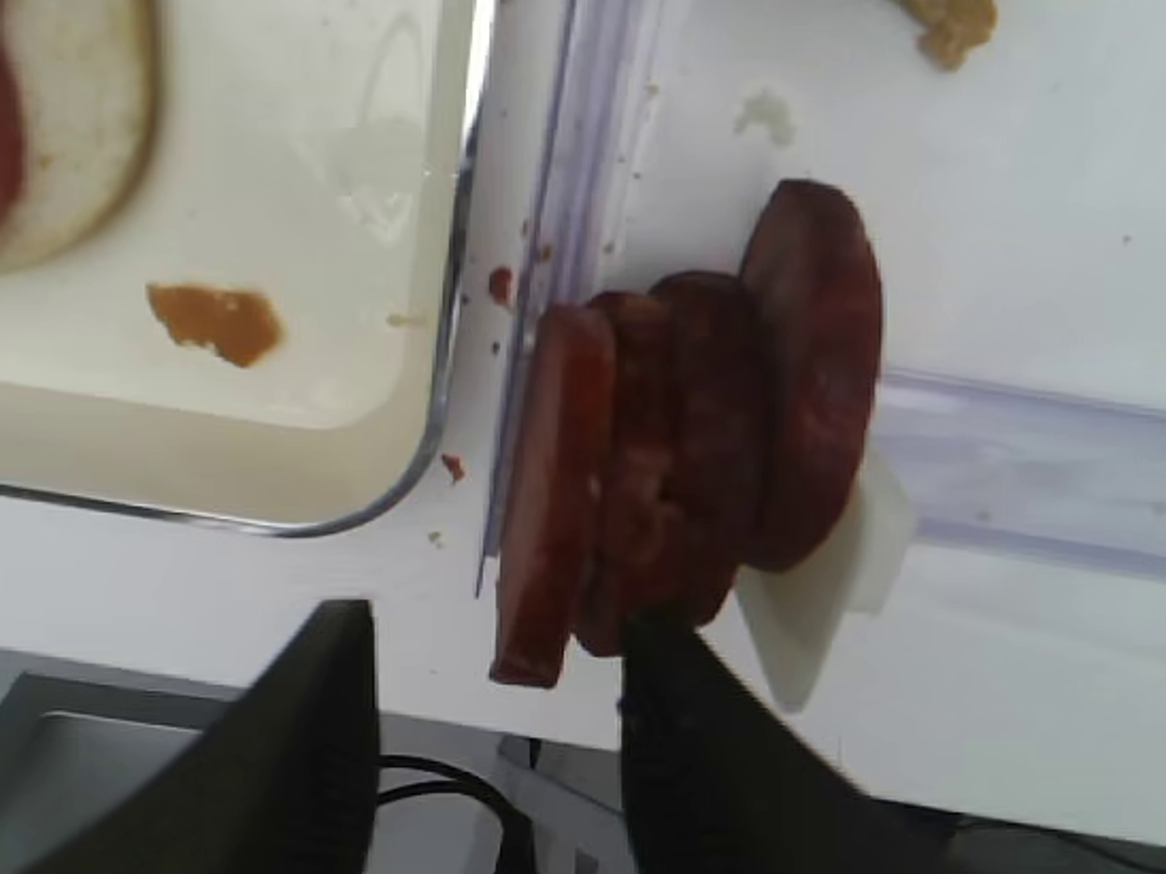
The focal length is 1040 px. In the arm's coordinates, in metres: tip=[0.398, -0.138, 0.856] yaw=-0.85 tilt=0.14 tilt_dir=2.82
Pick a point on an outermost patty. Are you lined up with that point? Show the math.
Outermost patty: pixel (547, 485)
Where the gripper would land: (520, 567)
Error right in the image ≈ 0.004 m
Error up in the image ≈ 0.012 m
Image right, in the arm's axes = (cos(yaw), sin(yaw)) = (cos(-0.85), sin(-0.85)) = (0.660, -0.751)
Image up, in the arm's axes = (-sin(yaw), cos(yaw)) = (0.751, 0.660)
Move = error right * image right + error up * image up = 0.004 * (0.660, -0.751) + 0.012 * (0.751, 0.660) = (0.012, 0.005) m
Goal = tip + move = (0.398, -0.138) + (0.012, 0.005) = (0.410, -0.133) m
Length of the move = sqrt(0.012^2 + 0.005^2) = 0.013 m
Lined up (within 0.02 m)? 0.013 < 0.02, so yes
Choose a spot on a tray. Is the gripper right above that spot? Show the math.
Tray: pixel (350, 196)
Where the gripper would land: (520, 567)
Error right in the image ≈ -0.038 m
Error up in the image ≈ 0.032 m
Image right, in the arm's axes = (cos(yaw), sin(yaw)) = (cos(-0.85), sin(-0.85)) = (0.660, -0.751)
Image up, in the arm's axes = (-sin(yaw), cos(yaw)) = (0.751, 0.660)
Move = error right * image right + error up * image up = -0.038 * (0.660, -0.751) + 0.032 * (0.751, 0.660) = (-0.001, 0.050) m
Goal = tip + move = (0.398, -0.138) + (-0.001, 0.050) = (0.397, -0.088) m
Length of the move = sqrt((-0.001)^2 + 0.050^2) = 0.050 m
Lined up (within 0.02 m)? 0.050 >= 0.02, so no
